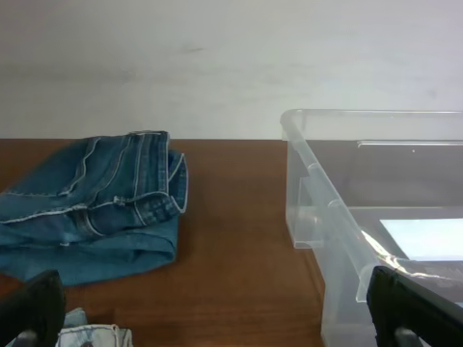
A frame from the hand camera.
In the wrist camera image, does the jeans near (81, 221) need to be moved right or left to be at the container near (407, 178)? Right.
Moving forward 50cm, would the gripper's fingertips go farther than the container near (407, 178)? True or false? True.
